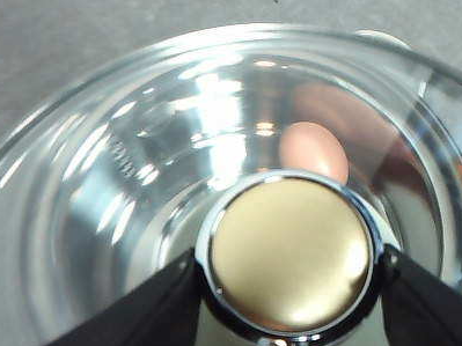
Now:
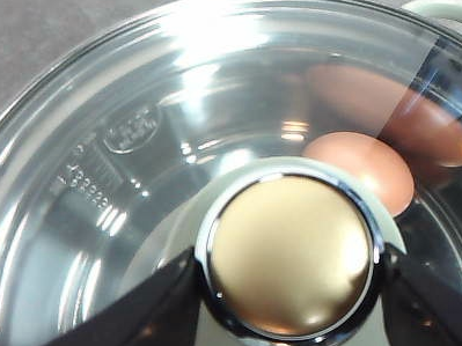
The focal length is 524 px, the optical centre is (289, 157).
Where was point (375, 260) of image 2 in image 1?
moved
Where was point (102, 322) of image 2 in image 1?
on the gripper
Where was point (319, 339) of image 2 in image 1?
moved
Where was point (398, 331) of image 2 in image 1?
on the gripper
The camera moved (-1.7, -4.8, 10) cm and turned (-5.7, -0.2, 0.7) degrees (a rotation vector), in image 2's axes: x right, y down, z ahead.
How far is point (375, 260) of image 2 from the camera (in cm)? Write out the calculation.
Match in image 1: it moved, so can't triangulate
Depth by eye ≈ 11.9 cm
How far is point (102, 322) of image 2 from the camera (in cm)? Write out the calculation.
Match in image 1: it moves with the camera, so can't triangulate
Depth by eye ≈ 9.2 cm
